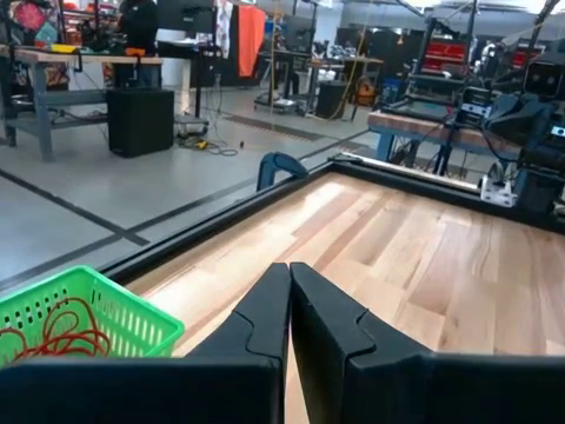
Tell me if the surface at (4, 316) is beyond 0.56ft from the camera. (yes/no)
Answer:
yes
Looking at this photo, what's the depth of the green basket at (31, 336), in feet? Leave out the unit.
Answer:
0.8
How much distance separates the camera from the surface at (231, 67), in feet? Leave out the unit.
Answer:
17.1
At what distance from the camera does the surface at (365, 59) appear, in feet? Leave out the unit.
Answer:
17.1
